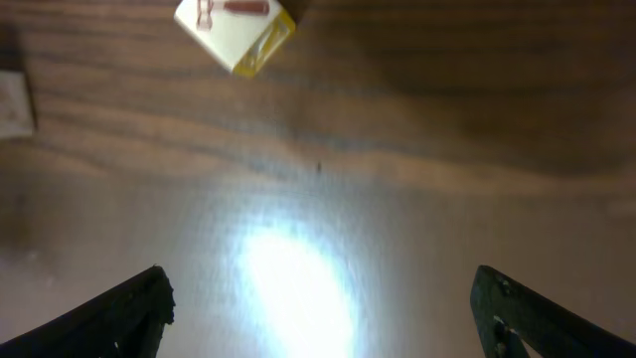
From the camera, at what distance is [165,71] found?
0.510ft

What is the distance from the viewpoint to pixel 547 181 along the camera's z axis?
14.4cm

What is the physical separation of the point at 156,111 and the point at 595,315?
0.24 m

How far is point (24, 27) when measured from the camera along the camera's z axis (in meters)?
0.16

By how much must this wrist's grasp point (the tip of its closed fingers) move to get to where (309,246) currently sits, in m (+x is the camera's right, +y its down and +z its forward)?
(-0.003, 0.000, 0.072)

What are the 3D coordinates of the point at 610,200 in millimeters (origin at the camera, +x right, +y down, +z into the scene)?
(132, 10, 142)

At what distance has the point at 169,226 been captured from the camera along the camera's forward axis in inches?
6.87

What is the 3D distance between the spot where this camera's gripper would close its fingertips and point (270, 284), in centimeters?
8.7

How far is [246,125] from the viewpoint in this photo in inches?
6.16

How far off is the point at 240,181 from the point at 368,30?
0.09m

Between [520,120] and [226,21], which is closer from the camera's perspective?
[226,21]

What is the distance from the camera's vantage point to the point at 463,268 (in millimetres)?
158

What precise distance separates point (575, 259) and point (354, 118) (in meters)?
0.12

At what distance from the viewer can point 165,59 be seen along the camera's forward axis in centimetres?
15.4

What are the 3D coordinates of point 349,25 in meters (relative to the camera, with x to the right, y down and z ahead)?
(0.015, -0.067, 0.141)

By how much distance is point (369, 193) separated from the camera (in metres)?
0.16

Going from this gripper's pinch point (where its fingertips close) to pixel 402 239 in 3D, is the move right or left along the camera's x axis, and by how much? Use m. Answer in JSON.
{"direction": "right", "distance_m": 0.044}

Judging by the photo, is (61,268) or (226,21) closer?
(226,21)

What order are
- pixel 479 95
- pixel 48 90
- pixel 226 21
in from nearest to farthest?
pixel 226 21 → pixel 479 95 → pixel 48 90

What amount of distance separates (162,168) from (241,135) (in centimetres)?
4.7

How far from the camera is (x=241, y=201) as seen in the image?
0.544 ft

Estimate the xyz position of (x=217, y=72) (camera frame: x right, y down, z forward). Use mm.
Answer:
(-46, -50, 153)

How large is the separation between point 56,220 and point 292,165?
0.471 ft

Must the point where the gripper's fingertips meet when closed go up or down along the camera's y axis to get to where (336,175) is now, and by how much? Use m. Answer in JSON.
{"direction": "up", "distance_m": 0.036}

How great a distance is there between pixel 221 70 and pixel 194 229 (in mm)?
84

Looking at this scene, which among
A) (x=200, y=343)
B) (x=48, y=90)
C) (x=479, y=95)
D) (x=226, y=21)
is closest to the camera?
(x=226, y=21)

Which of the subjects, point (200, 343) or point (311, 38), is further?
point (200, 343)
